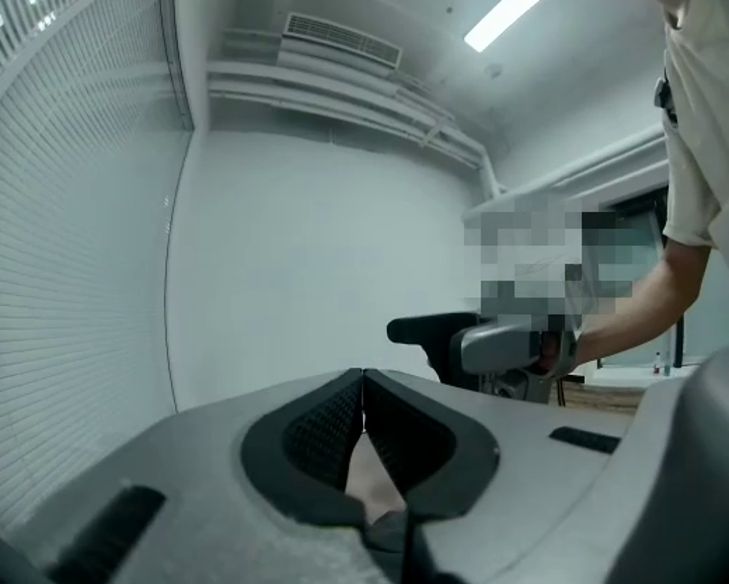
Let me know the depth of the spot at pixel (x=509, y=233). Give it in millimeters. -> About 2075 millimeters
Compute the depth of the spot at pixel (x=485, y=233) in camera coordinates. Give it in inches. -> About 93.3 inches
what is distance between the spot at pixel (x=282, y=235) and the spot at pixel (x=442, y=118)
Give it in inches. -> About 70.8 inches
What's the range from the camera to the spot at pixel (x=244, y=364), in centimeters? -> About 130.0 centimeters
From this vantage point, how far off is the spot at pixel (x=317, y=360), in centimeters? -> About 149.4 centimeters
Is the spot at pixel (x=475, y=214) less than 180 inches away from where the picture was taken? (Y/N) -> Y
